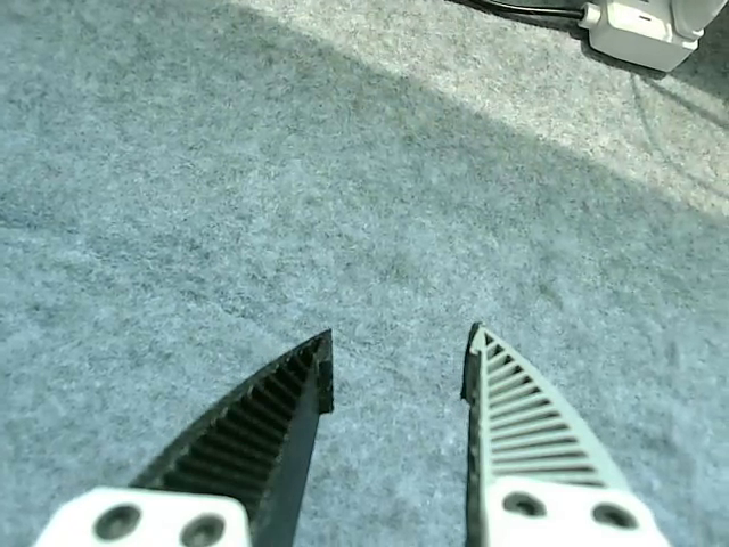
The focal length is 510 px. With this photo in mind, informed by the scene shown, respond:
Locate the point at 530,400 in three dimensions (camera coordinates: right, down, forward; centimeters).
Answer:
(3.3, 2.4, 10.2)

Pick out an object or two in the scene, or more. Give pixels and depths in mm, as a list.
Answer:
- white connector (632,27): 238 mm

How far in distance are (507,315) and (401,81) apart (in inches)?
4.36

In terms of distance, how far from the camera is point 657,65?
254mm

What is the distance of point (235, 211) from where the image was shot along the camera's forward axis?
188 millimetres

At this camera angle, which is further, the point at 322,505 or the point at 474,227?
the point at 474,227

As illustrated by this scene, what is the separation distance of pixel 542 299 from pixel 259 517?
0.512 feet

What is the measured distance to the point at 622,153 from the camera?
0.785 feet

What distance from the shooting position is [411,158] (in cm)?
21.3

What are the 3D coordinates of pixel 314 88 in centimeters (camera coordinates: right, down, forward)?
(-2.0, -7.8, 21.5)

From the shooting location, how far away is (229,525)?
0.070 m

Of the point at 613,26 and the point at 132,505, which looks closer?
the point at 132,505

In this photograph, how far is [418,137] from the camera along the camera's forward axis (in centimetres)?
21.8

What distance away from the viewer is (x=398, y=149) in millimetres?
213

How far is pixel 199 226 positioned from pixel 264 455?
0.366 feet

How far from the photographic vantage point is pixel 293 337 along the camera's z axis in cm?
17.7

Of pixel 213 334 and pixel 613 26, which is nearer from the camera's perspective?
pixel 213 334

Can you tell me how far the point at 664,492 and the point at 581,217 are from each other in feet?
0.367
